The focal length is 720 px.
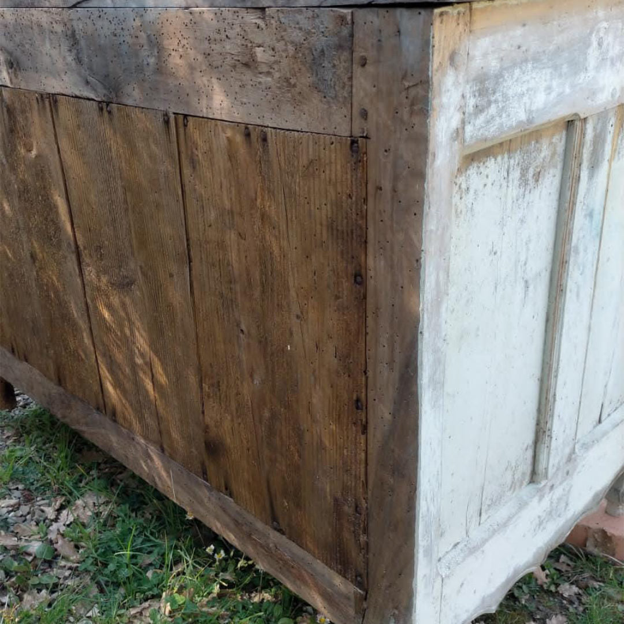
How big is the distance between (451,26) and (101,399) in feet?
5.80

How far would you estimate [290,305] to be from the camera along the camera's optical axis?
1.54 m

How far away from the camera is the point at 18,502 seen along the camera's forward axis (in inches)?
109

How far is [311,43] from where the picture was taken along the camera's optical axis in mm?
1277

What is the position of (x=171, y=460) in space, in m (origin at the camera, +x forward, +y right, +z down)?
(2.21, -0.43, 0.45)

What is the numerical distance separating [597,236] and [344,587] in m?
1.06

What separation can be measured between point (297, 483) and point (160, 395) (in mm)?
586

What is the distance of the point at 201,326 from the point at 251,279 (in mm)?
284

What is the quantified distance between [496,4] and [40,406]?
2.49 m

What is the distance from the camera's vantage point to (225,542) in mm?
2516

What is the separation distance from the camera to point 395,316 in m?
1.33

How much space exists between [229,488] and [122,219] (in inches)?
31.3

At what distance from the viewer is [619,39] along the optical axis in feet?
5.23

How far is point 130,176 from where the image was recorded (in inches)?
73.9

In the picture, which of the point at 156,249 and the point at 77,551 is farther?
the point at 77,551

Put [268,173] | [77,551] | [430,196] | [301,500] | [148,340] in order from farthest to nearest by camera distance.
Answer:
[77,551] → [148,340] → [301,500] → [268,173] → [430,196]

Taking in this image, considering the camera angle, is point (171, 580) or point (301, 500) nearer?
point (301, 500)

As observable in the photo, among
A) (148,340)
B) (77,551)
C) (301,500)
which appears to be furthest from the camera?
(77,551)

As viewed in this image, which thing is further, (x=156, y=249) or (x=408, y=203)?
(x=156, y=249)

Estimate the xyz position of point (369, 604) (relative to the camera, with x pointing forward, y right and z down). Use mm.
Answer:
(1664, 132, 672)

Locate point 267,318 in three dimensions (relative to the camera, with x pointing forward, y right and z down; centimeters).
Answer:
(162, -10, 1)

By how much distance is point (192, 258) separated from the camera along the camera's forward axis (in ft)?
5.83

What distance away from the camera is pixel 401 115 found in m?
1.19
